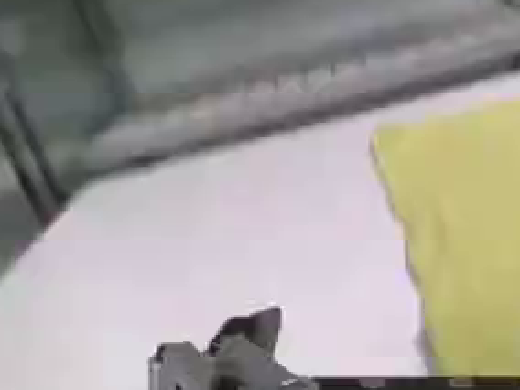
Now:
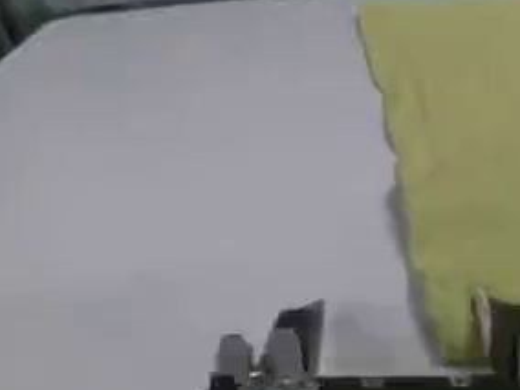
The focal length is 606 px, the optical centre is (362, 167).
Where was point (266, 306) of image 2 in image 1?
out of view
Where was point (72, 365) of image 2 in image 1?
out of view
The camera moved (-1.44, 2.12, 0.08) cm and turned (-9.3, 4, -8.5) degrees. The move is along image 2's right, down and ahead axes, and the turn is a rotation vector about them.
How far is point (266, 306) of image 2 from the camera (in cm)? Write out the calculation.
Same point in image 1: out of view, so can't triangulate
Estimated depth ≈ 27.3 cm
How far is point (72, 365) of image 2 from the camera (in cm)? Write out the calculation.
Same point in image 1: out of view, so can't triangulate
Estimated depth ≈ 25.4 cm
